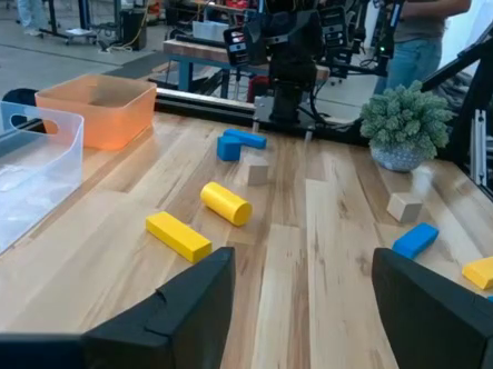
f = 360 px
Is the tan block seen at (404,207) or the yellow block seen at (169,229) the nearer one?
The yellow block.
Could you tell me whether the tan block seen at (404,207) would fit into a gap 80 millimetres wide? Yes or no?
Yes.
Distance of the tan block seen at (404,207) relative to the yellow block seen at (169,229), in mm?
300 millimetres.
